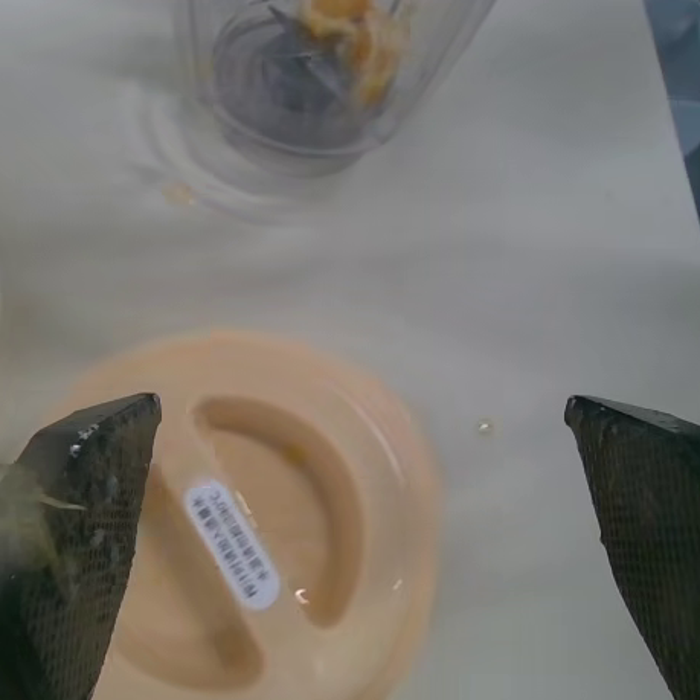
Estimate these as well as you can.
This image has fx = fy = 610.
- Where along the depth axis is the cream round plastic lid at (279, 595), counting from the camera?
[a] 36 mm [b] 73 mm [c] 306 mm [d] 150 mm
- d
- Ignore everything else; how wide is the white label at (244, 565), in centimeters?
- 1.1 cm
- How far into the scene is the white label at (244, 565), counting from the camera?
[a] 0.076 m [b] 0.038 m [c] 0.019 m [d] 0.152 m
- d
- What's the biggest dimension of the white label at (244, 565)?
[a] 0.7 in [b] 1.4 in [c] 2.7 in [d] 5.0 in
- b
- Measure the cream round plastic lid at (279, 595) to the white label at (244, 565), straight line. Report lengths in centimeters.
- 1.2 cm
